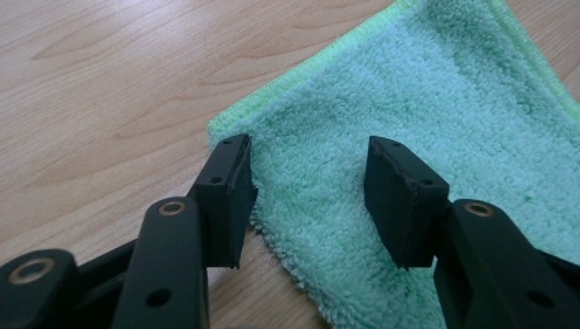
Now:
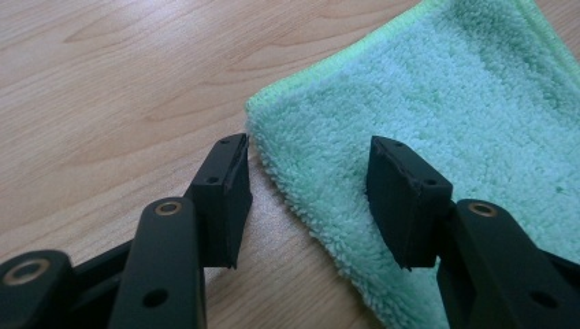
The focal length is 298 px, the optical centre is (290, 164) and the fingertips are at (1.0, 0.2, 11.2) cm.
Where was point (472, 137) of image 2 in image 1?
[441, 147]
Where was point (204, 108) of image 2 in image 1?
[174, 124]
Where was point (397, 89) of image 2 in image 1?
[367, 99]
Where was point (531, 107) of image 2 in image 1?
[505, 113]
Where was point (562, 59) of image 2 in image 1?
[535, 63]
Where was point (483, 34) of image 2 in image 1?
[457, 38]
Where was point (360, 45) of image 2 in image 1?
[328, 52]
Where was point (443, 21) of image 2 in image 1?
[416, 23]
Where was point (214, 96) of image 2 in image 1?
[184, 111]
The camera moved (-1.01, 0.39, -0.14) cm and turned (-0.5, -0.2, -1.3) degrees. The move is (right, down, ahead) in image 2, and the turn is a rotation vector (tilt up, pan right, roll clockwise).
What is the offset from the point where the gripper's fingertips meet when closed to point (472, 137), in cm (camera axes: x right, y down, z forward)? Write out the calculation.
In image 1: (441, 147)
Lens distortion: small
With the camera's turn undone = (441, 147) rotated by (0.5, 0.2, 1.3) degrees = (443, 148)
Shift in x = 443 − 472 = -29 px
Pixels from centre = 443 − 290 = 153 px
Depth = (focal length × move right − pixels from centre × move ahead) ÷ shift = (298 × (-1.01) − 153 × (-0.14)) ÷ (-29) = (-300.98 − (-21.42)) ÷ (-29) = -279.56 ÷ (-29) = 9.6 cm
Right of the camera = (x − centre x) × depth ÷ focal length = (472 − 290) × 9.6 ÷ 298 = 5.9 cm
Down from the camera = (y − centre y) × depth ÷ focal length = (137 − 164) × 9.6 ÷ 298 = -0.9 cm
From the fingertips = (right, down, depth) − fingertips = (5.9, -0.9, 9.6) − (1.0, 0.2, 11.2) = (4.9, -1.1, -1.6) cm
Is that point where the fingertips would close? maybe
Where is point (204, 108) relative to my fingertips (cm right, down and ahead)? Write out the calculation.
In image 1: (174, 124)
Lens distortion: small
With the camera's turn undone = (174, 124) rotated by (0.5, 0.2, 1.3) degrees = (176, 119)
Shift in x = 176 − 204 = -28 px
Pixels from centre = 176 − 290 = -114 px
Depth = (focal length × move right − pixels from centre × move ahead) ÷ shift = (298 × (-1.01) − (-114) × (-0.14)) ÷ (-28) = (-300.98 − 15.96) ÷ (-28) = -316.94 ÷ (-28) = 11.3 cm
Right of the camera = (x − centre x) × depth ÷ focal length = (204 − 290) × 11.3 ÷ 298 = -3.3 cm
Down from the camera = (y − centre y) × depth ÷ focal length = (108 − 164) × 11.3 ÷ 298 = -2.1 cm
From the fingertips = (right, down, depth) − fingertips = (-3.3, -2.1, 11.3) − (1.0, 0.2, 11.2) = (-4.3, -2.3, 0.1) cm
Is that point where the fingertips would close? no
